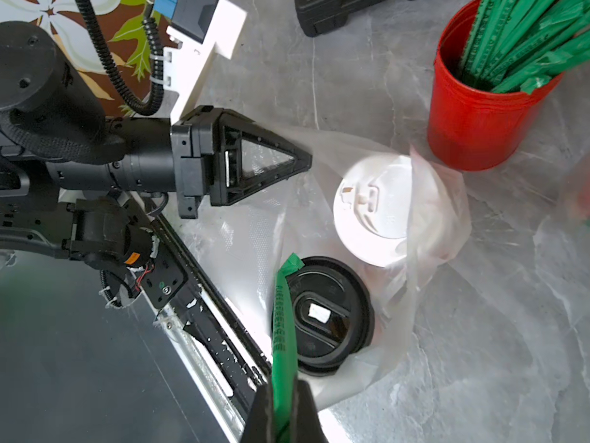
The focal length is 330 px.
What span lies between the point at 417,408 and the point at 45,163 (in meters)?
0.434

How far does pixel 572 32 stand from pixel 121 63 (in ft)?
2.254

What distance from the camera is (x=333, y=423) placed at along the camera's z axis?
0.405 metres

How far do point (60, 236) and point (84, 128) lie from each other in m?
0.264

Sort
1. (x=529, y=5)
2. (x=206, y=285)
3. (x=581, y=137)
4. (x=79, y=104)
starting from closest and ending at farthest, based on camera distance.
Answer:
(x=79, y=104), (x=529, y=5), (x=581, y=137), (x=206, y=285)

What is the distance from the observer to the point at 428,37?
492mm

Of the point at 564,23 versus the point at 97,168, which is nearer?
the point at 97,168

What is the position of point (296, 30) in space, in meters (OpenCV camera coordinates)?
(0.001, -0.313, 0.570)

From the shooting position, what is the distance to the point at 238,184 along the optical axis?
0.869 feet

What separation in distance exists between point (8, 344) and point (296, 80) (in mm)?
719

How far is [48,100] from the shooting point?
173 mm

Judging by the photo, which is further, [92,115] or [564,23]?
[564,23]

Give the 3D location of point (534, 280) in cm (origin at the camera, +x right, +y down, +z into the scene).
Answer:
(26.3, 6.1, 38.4)

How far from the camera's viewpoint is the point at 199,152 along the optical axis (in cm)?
22.0

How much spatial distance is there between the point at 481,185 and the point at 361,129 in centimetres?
17.1

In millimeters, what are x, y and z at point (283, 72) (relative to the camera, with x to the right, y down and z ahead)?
(-22, -238, 557)

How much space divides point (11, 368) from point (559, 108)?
955 millimetres

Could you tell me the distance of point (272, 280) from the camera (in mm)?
474

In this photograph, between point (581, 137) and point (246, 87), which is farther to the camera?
point (246, 87)

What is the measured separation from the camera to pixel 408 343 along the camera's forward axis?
0.403 metres

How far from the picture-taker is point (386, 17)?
522mm

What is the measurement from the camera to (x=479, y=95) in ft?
0.980

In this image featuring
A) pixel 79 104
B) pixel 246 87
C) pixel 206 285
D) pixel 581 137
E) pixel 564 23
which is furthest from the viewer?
pixel 246 87
